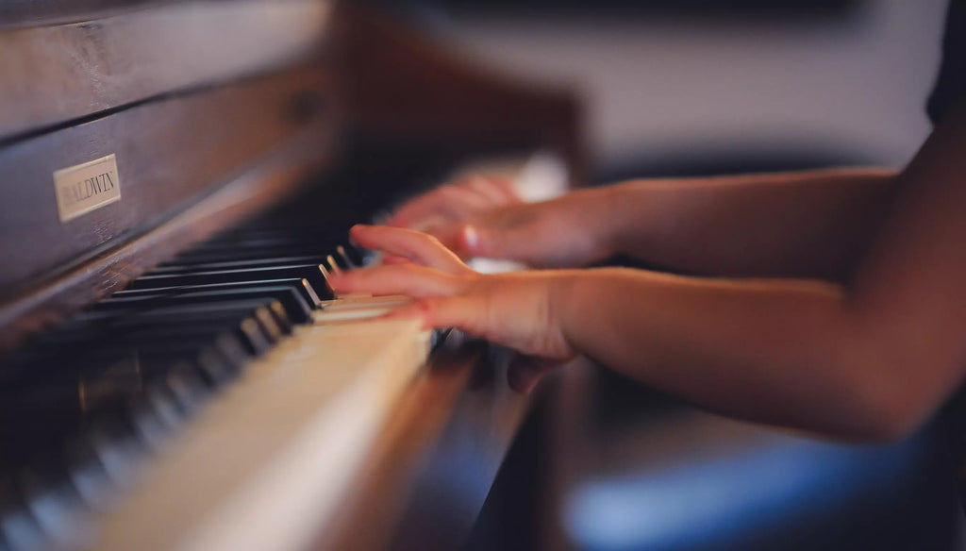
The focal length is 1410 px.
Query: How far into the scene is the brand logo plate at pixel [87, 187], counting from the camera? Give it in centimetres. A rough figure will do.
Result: The brand logo plate at pixel [87, 187] sits about 60 centimetres away.
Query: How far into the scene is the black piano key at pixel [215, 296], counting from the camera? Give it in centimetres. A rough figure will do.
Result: The black piano key at pixel [215, 296] sits about 57 centimetres away.
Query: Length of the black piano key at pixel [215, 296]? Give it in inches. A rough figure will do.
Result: About 3 inches.
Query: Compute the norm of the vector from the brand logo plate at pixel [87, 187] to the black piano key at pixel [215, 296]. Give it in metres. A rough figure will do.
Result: 0.08 metres
